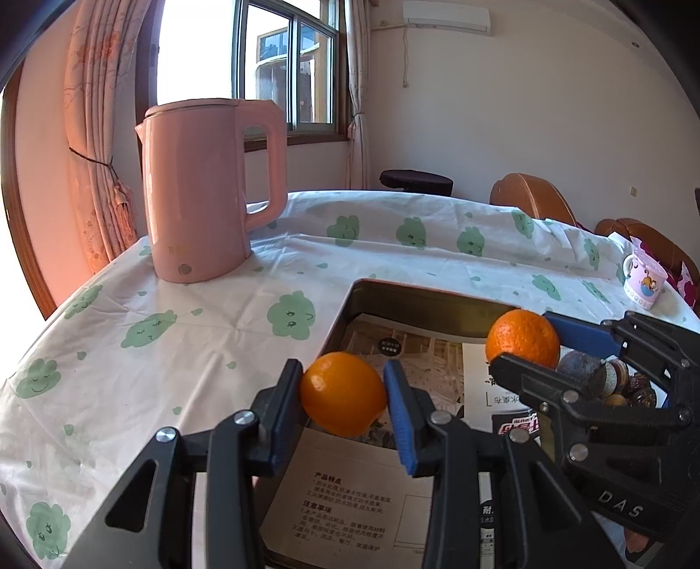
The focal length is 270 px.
What depth does the camera see the pink kettle near <200, 224> at? I need it in inches. Roughly is fine.
10 in.

Estimate depth: the smooth orange near <341, 390>. I need it in inches. Roughly is fine.
4 in.

Could you tell me whether the smooth orange near <341, 390> would fit into a gap 2.1 in wide? Yes or no?
Yes.

